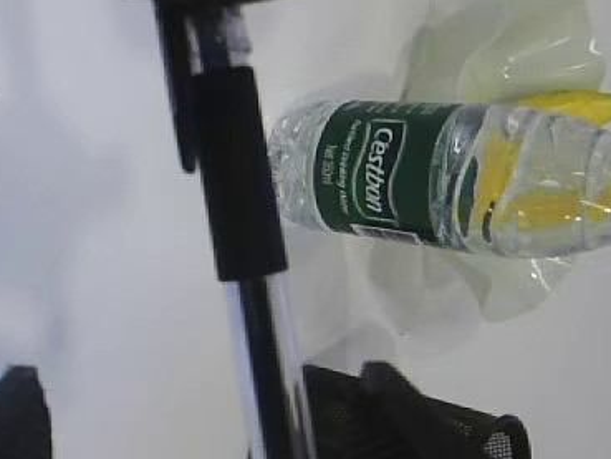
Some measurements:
Does the end effector need a leftward or rightward shift to align with the bottle?
right
The bottle — how far ahead of the fingertips along the approach axis in cm?
approximately 18 cm
